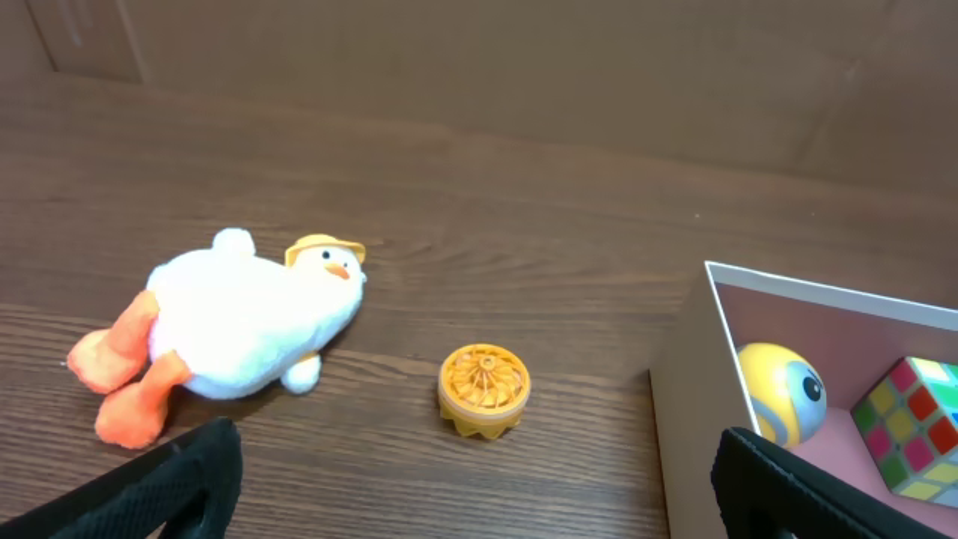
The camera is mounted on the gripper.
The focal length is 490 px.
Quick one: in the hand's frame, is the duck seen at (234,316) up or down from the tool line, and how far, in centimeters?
Down 5.2 cm
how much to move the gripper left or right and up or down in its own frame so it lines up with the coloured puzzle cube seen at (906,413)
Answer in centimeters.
Right 24.0 cm, down 11.9 cm
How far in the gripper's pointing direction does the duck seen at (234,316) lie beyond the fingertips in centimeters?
Approx. 13.1 cm
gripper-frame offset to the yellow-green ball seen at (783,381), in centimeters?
Right 16.0 cm, down 9.1 cm, forward 13.2 cm
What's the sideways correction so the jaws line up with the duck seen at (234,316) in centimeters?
Left 12.0 cm
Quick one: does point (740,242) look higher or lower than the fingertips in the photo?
Higher
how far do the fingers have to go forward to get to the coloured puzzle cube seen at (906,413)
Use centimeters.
Approx. 13.7 cm
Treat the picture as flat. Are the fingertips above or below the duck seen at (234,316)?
Below
